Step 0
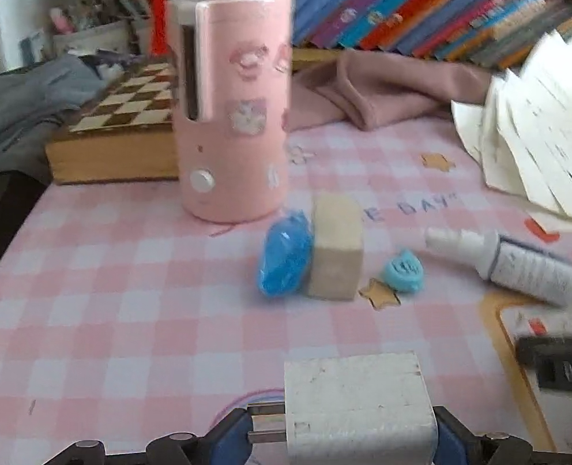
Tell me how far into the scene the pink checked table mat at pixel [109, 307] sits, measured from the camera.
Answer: 25.6 centimetres
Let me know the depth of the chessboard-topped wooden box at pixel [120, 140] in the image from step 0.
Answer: 34.9 centimetres
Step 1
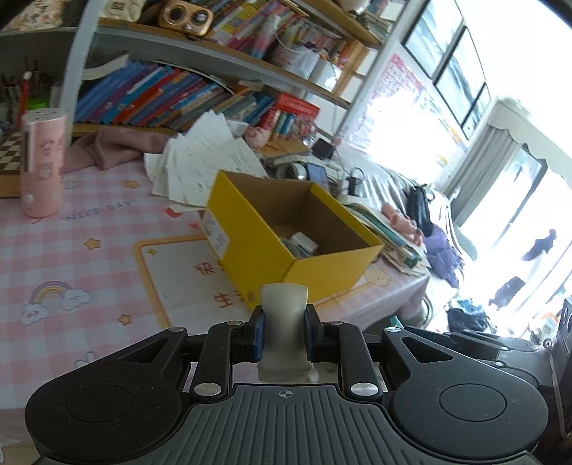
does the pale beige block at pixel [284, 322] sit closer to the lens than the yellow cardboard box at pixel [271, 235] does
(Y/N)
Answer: Y
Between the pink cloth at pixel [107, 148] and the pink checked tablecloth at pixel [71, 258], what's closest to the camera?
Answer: the pink checked tablecloth
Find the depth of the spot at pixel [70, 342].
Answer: 20.4 centimetres
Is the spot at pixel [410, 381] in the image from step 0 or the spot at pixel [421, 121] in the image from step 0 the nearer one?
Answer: the spot at pixel [410, 381] in the image from step 0
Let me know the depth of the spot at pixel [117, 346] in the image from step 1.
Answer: 23.6 centimetres
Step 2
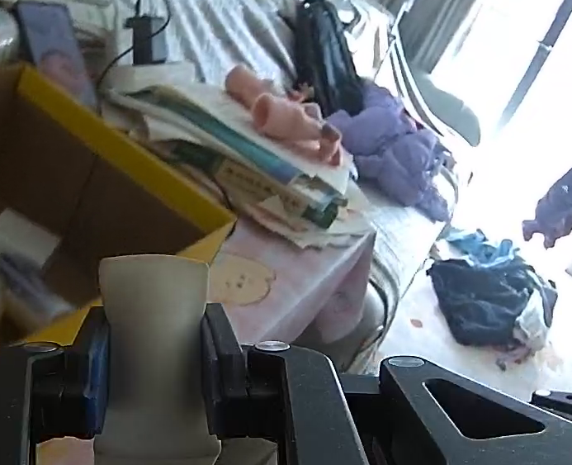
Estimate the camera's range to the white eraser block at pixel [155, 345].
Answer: 12.6 centimetres
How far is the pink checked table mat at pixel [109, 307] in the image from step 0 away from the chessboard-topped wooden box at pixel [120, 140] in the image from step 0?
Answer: 16.0 centimetres
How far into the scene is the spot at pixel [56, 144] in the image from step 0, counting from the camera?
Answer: 35.3 centimetres
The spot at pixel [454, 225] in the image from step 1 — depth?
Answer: 295.8 centimetres
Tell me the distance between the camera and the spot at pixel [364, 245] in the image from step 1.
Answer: 49.2 centimetres
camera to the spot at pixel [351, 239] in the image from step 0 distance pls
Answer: 24.3 centimetres
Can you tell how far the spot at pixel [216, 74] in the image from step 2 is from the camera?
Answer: 148.6 centimetres
